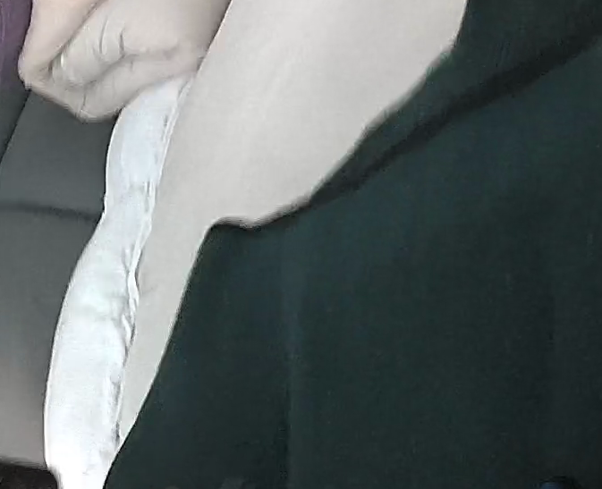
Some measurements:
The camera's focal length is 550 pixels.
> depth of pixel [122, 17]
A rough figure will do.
About 3 feet
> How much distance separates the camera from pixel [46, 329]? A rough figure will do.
About 4 feet
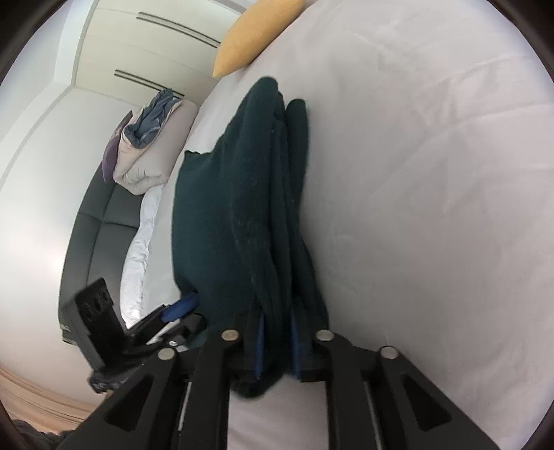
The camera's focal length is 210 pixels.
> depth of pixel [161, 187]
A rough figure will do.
About 4 feet
